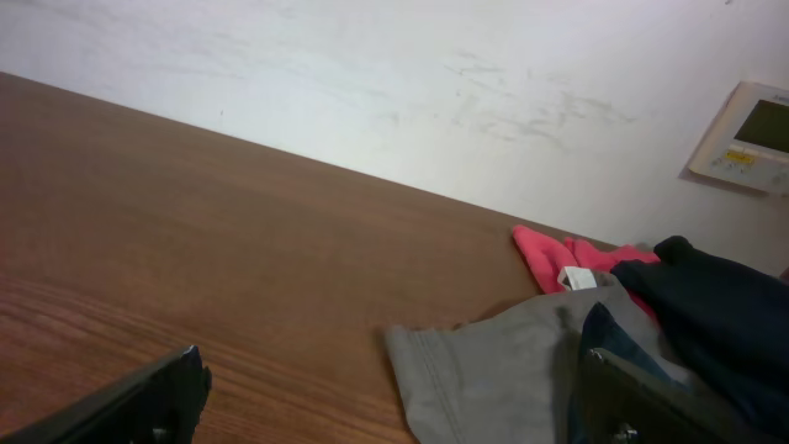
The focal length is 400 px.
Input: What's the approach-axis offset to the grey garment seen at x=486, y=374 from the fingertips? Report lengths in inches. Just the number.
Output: 6.8
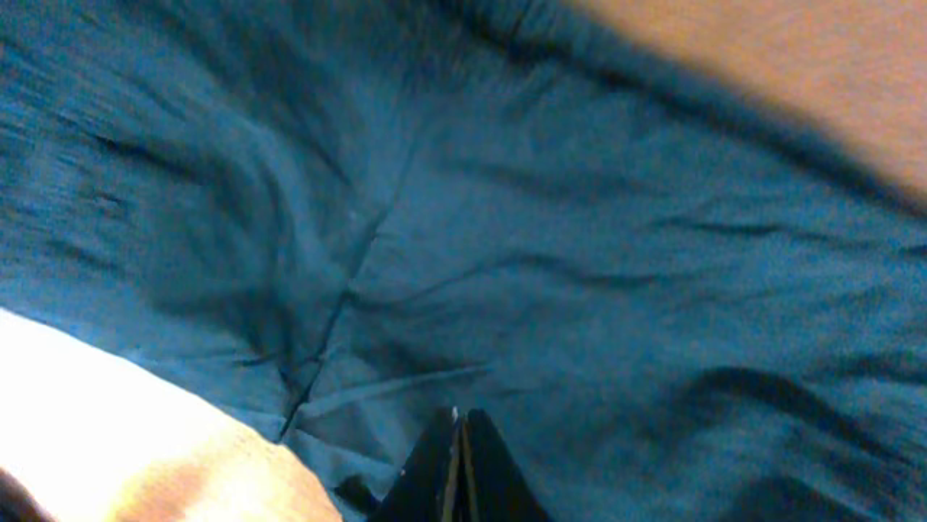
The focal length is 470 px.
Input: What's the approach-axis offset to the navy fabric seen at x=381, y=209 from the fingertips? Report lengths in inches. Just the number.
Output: 7.1
